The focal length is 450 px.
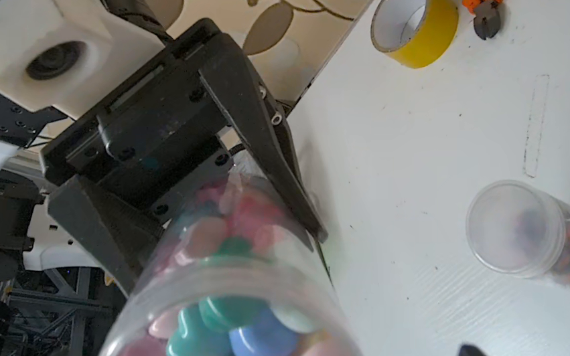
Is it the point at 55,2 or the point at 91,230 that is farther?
the point at 91,230

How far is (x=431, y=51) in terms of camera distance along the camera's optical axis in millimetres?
515

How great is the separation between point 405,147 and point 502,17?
16.2 centimetres

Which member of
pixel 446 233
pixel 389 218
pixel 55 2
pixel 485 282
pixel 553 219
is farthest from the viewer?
pixel 389 218

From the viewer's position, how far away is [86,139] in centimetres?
18.8

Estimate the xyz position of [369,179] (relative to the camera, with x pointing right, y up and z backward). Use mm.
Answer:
(103, 2, -572)

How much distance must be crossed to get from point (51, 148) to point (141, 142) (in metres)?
0.038

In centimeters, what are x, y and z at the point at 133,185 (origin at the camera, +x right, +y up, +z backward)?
(-7.0, -0.3, -20.3)

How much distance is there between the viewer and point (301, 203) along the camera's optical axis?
173mm

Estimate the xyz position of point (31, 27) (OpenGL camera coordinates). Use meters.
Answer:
(-0.068, 0.038, -0.112)

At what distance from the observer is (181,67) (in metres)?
0.181

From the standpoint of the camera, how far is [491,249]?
0.980 feet

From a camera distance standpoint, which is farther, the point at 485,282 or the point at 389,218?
the point at 389,218

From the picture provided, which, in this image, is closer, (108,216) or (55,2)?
(55,2)

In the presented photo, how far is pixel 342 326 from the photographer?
10.1 centimetres

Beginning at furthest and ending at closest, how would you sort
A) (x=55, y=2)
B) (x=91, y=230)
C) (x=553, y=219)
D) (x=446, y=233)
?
(x=446, y=233), (x=553, y=219), (x=91, y=230), (x=55, y=2)

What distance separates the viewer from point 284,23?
71.9cm

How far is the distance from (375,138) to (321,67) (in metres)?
0.259

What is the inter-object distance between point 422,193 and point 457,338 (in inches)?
5.33

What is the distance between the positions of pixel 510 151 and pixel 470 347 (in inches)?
14.75

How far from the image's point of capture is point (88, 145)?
187 millimetres

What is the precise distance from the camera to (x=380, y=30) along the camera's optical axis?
55.6cm

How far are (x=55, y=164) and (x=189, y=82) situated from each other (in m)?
0.066
